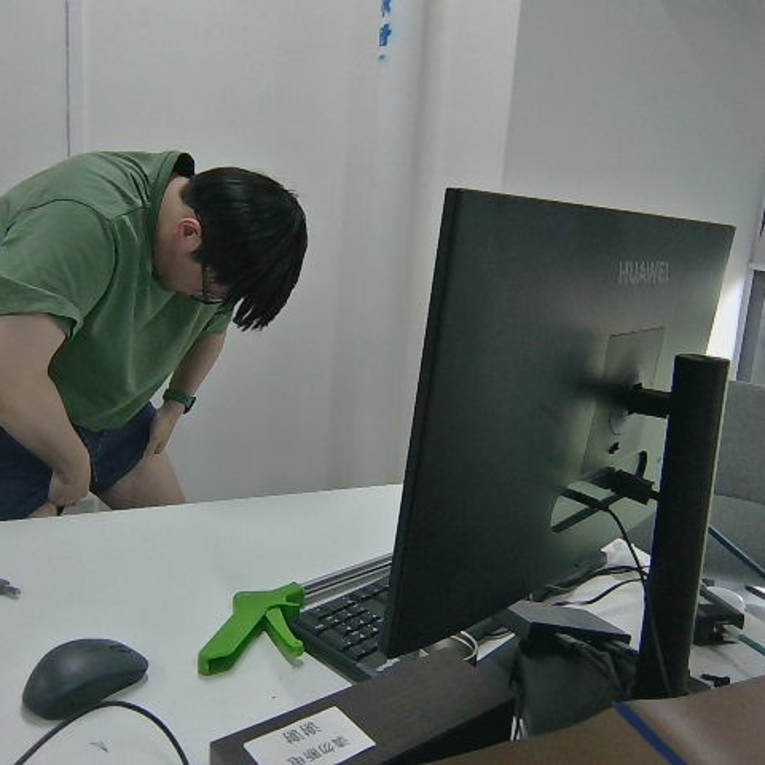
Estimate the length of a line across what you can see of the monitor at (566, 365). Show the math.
True span ≈ 31.3 cm
Edge pixels: (534, 590), (589, 206)
Span in pixels = √((589 - 534)² + (590 - 206)²) = 388 px
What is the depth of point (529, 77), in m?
1.752
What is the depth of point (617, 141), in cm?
189.5
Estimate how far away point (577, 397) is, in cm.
58.2
